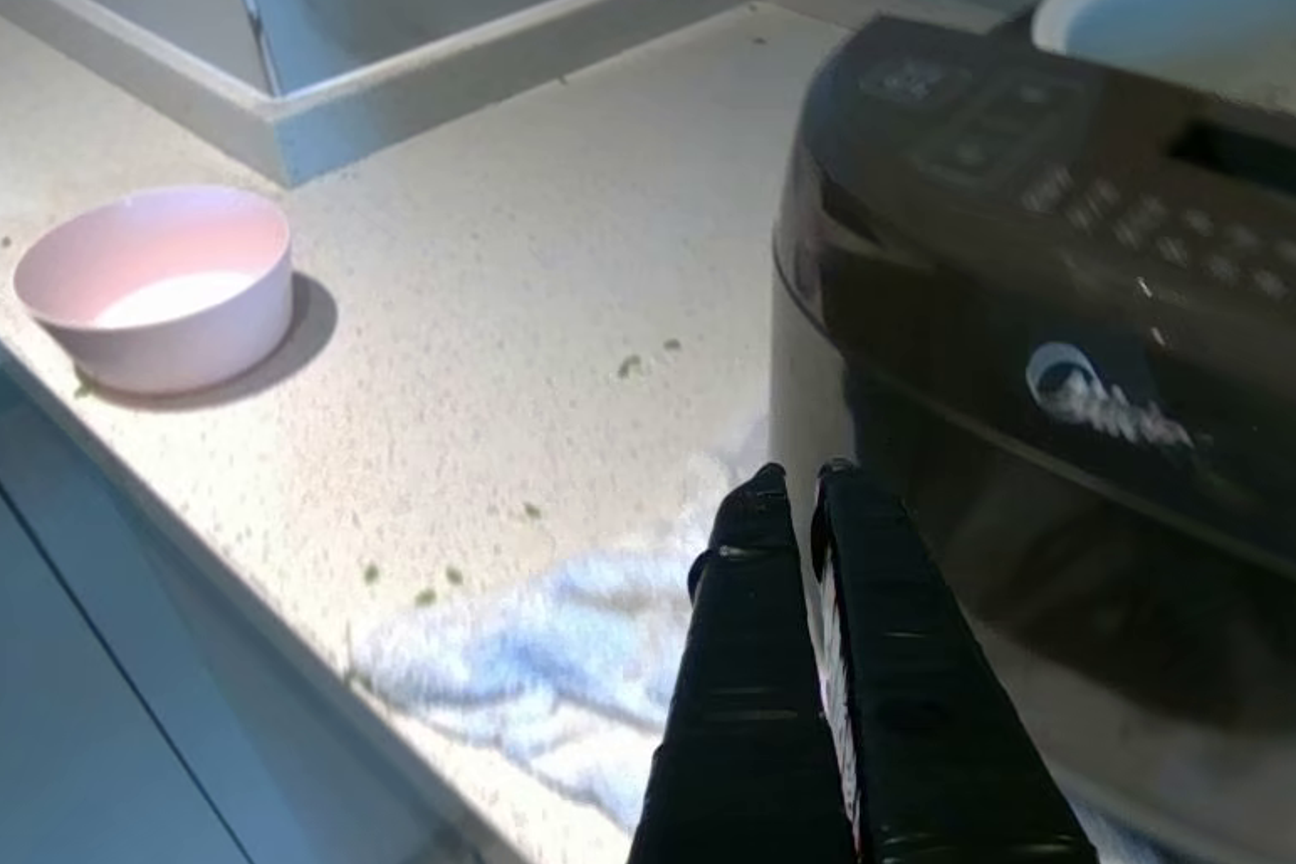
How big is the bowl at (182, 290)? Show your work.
True span ≈ 11.8 cm
Edge pixels: (15, 290), (291, 290)
Apparent span = 291 - 15 = 276 px
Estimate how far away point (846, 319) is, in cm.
24.4
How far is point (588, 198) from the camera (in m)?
0.61
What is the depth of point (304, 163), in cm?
61.5
